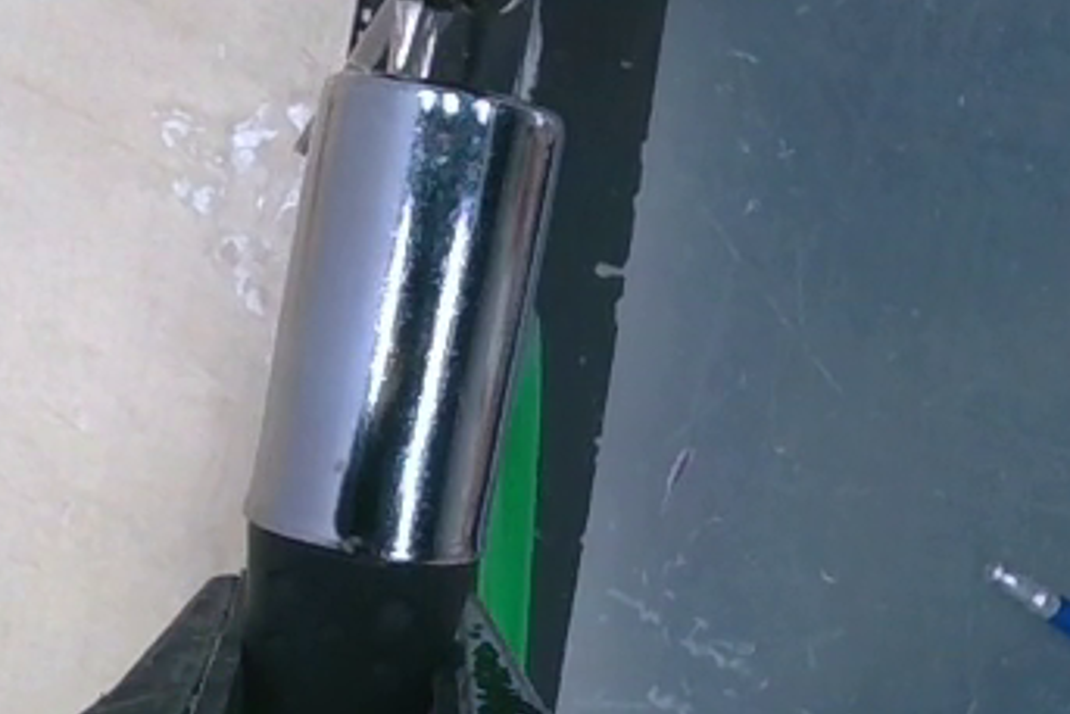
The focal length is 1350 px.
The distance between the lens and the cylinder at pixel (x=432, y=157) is 4 inches.
